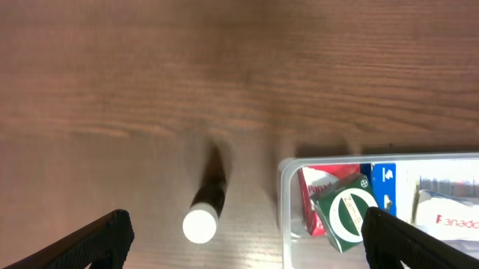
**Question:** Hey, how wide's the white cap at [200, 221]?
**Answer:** 29 mm

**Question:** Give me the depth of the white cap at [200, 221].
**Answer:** 210 mm

